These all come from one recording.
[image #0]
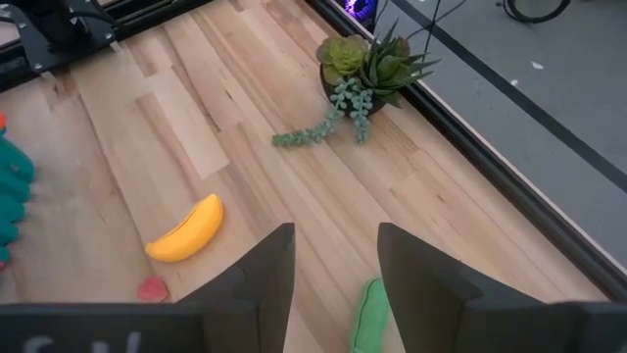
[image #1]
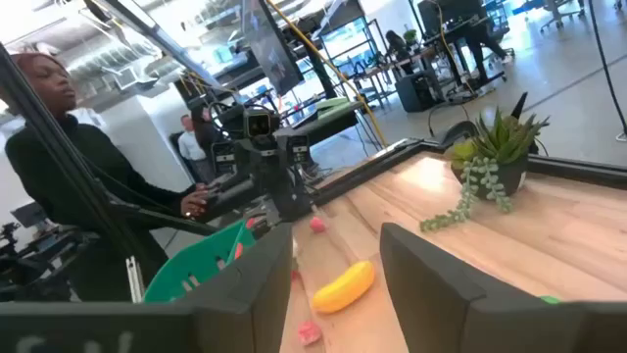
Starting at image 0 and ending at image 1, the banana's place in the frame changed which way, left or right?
right

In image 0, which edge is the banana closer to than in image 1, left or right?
left

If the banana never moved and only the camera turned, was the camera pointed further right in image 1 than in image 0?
no

